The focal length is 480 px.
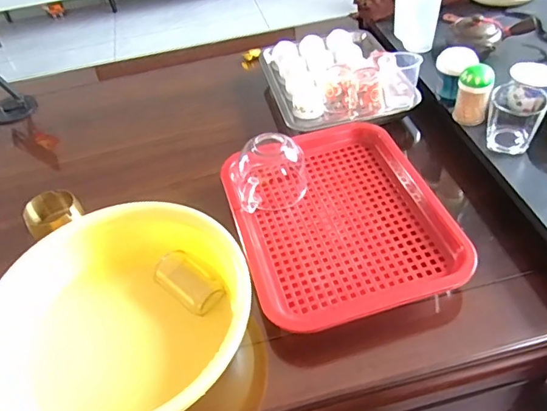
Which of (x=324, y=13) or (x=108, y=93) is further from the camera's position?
(x=324, y=13)

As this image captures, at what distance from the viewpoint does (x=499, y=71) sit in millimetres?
822

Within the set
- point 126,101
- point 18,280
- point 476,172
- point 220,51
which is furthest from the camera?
point 220,51

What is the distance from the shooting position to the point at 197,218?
1.929ft

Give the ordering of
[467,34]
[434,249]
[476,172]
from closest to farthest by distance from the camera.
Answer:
1. [434,249]
2. [476,172]
3. [467,34]

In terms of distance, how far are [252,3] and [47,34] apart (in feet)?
3.33

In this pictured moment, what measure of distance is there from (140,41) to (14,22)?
67.3 centimetres

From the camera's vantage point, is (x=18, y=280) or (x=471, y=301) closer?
(x=18, y=280)

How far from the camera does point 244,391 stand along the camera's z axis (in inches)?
24.25

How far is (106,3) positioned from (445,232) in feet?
7.62

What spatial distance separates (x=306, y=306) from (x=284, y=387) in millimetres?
119

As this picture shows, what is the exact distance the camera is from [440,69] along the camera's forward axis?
74.2 centimetres

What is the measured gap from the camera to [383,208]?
67.4cm

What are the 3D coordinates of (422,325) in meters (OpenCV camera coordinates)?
(0.199, 0.160, 0.638)

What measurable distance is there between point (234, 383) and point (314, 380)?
0.345 feet

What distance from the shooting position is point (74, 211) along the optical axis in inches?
27.29

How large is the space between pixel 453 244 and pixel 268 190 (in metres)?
0.27

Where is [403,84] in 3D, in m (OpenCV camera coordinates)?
(0.227, -0.211, 0.833)

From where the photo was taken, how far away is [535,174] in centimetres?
65.6

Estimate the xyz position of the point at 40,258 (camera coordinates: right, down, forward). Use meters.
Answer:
(-0.274, 0.062, 0.562)

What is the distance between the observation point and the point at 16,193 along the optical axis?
2.541ft

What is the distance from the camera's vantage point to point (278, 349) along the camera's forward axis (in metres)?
0.62
